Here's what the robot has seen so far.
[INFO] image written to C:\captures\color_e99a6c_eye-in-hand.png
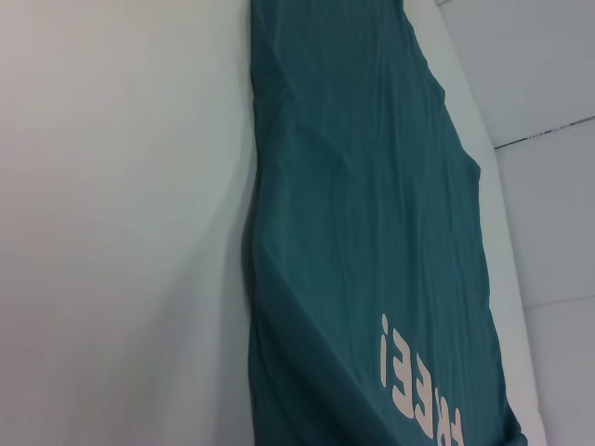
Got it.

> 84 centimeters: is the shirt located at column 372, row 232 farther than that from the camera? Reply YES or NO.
NO
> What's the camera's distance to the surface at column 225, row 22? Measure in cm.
28.5 centimeters
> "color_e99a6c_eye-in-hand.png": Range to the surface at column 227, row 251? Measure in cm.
23.5 centimeters
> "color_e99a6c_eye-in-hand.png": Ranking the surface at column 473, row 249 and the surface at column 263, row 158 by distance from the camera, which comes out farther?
the surface at column 473, row 249
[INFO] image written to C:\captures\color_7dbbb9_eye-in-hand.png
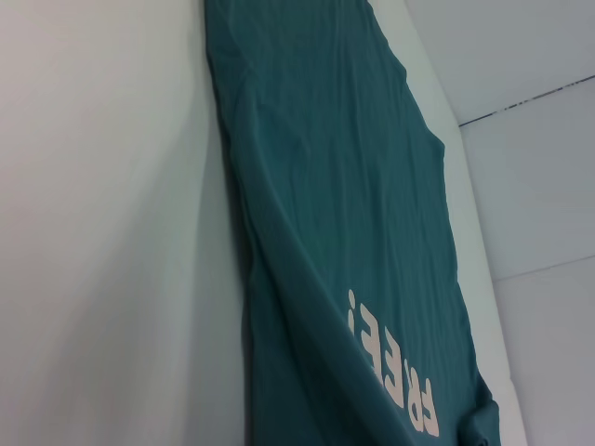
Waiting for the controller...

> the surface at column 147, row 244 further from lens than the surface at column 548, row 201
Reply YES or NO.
NO
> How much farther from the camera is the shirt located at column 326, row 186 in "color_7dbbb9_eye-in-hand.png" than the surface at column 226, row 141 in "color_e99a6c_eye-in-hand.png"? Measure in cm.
13.6 centimeters
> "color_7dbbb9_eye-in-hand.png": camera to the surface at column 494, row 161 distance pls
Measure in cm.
116.4 centimeters
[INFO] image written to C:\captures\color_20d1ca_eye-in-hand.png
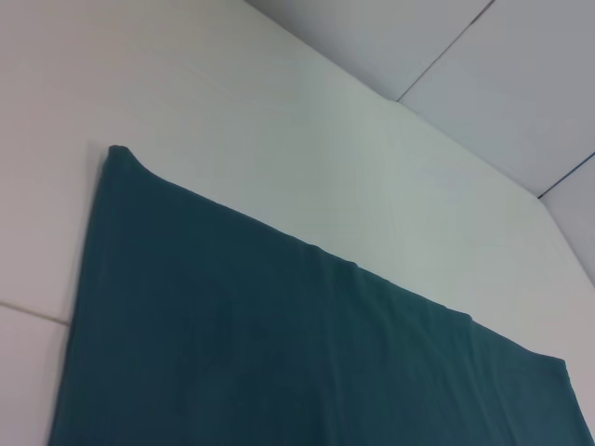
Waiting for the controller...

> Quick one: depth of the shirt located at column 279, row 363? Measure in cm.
35.9 centimeters
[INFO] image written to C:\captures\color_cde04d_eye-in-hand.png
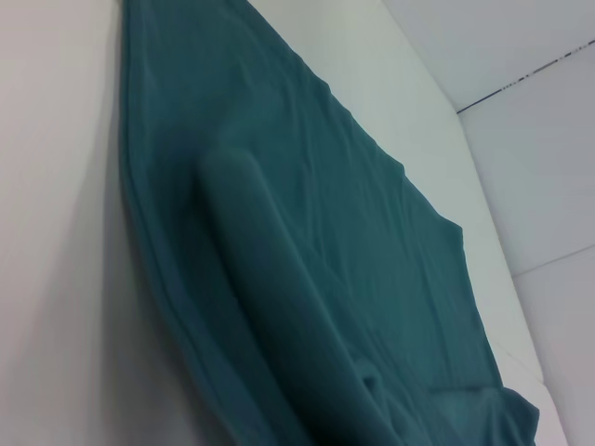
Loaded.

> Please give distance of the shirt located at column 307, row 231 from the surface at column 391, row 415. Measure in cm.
13.0 centimeters
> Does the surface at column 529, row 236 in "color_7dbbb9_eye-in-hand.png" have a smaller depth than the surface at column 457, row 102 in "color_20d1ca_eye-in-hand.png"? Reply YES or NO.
NO
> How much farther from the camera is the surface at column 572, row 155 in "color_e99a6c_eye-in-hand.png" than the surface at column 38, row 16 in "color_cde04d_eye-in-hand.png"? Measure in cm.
87.7 centimeters
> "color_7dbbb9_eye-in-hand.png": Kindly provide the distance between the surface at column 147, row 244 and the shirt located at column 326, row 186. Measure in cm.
19.9 centimeters
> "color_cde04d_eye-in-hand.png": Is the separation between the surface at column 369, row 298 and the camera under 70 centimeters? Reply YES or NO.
YES
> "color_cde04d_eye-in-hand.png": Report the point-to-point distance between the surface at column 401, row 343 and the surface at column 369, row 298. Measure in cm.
4.8 centimeters
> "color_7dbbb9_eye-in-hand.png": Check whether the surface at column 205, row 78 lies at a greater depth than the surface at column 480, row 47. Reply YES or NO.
NO
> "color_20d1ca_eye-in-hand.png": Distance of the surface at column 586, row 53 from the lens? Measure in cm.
86.8 centimeters
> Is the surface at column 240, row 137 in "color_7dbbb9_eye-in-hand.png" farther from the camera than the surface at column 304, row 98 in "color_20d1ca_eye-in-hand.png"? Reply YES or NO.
NO
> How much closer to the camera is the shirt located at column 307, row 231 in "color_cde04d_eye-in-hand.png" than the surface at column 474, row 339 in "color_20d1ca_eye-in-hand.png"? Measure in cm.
16.7 centimeters
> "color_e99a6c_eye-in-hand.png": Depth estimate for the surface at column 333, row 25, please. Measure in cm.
43.2 centimeters
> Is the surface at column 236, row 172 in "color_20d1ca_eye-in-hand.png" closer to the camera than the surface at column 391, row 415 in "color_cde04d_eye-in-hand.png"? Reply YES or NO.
NO
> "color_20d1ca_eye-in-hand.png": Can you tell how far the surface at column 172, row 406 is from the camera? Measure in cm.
29.1 centimeters
